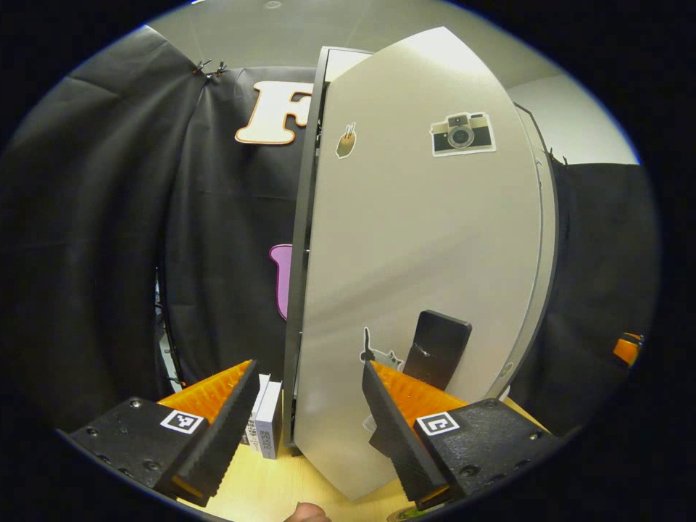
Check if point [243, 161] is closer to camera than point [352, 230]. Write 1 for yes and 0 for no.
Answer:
0
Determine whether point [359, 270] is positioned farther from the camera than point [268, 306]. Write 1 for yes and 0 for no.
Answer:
0
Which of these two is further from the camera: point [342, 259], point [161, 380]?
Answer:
Point [161, 380].
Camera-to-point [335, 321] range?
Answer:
24.2 cm.
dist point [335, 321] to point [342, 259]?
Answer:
7.6 cm.
